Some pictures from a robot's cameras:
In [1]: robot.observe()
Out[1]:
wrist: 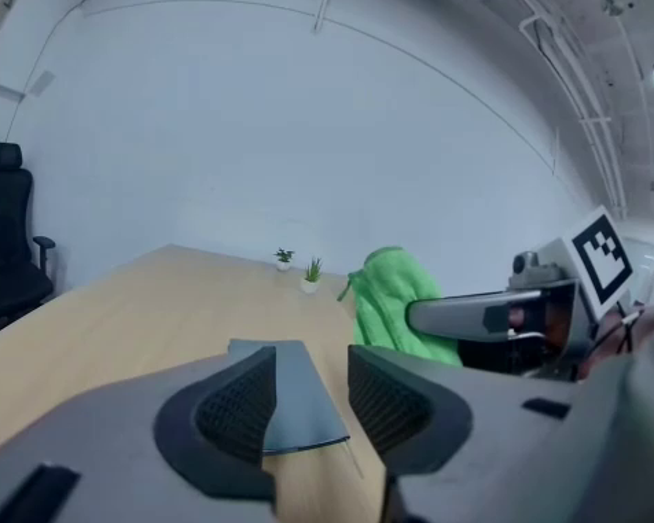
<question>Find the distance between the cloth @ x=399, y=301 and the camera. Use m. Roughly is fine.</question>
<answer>approx. 0.17 meters</answer>
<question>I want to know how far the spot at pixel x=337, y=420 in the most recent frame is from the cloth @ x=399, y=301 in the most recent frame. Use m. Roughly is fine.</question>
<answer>approx. 0.22 meters</answer>
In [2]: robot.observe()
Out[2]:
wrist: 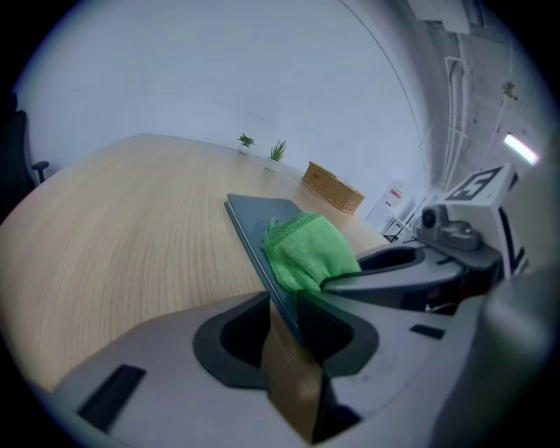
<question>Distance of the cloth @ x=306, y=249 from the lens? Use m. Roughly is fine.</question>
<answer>approx. 0.10 meters</answer>
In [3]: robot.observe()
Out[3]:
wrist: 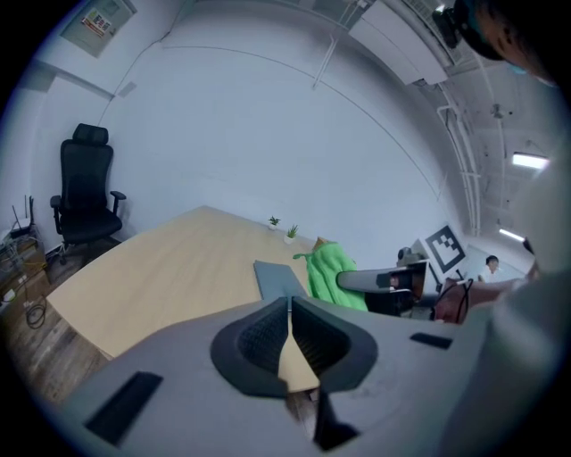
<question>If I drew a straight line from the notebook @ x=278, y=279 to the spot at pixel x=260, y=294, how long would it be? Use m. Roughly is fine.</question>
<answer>approx. 0.09 meters</answer>
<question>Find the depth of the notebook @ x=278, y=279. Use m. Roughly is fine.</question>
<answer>approx. 0.43 meters</answer>
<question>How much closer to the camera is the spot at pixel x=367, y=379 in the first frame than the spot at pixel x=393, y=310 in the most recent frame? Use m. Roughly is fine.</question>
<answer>0.06 meters</answer>
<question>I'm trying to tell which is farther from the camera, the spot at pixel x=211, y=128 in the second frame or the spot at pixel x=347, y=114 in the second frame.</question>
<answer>the spot at pixel x=347, y=114 in the second frame</answer>
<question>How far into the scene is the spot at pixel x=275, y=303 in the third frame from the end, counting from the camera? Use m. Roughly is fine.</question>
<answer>approx. 0.59 meters</answer>
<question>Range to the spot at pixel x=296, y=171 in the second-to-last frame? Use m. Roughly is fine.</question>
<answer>approx. 0.78 meters</answer>
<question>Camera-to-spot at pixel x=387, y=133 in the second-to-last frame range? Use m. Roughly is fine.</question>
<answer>approx. 1.00 meters</answer>
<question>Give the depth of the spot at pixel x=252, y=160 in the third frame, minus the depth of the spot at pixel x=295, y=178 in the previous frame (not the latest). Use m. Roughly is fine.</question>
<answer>0.34 meters</answer>
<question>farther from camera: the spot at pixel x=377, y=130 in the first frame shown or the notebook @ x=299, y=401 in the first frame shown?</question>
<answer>the spot at pixel x=377, y=130 in the first frame shown</answer>
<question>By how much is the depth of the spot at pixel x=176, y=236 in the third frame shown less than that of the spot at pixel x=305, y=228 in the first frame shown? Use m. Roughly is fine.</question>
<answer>0.58 meters</answer>
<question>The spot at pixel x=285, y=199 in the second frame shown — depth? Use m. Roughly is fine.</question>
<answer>approx. 0.30 meters</answer>
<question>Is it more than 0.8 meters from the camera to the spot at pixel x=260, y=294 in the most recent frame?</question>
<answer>no</answer>
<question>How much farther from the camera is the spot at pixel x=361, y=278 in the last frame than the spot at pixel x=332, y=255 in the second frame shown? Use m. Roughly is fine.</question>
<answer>0.07 meters</answer>
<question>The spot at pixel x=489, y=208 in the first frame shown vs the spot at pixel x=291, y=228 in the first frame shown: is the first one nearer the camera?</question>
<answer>no</answer>
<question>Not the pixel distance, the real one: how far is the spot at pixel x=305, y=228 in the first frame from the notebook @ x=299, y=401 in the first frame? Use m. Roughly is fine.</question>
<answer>approx. 0.81 meters</answer>
